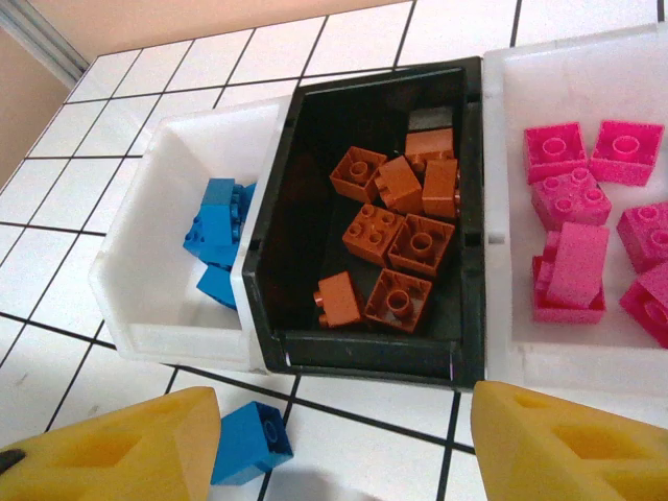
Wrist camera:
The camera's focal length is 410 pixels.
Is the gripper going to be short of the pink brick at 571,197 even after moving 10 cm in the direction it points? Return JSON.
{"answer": true}
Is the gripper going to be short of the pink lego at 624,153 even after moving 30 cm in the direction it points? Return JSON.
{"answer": false}
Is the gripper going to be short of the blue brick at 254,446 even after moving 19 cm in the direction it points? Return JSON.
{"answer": false}
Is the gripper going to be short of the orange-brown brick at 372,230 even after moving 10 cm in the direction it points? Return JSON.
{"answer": true}
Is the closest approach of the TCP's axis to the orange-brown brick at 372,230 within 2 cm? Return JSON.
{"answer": false}
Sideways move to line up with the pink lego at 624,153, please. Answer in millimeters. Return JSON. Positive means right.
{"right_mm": 163}
